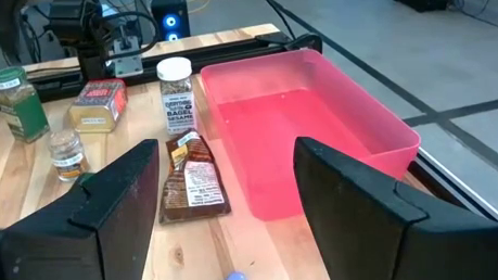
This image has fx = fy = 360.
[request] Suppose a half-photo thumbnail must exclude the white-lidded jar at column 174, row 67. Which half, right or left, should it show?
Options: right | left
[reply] right
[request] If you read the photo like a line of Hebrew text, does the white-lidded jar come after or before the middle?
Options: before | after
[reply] after
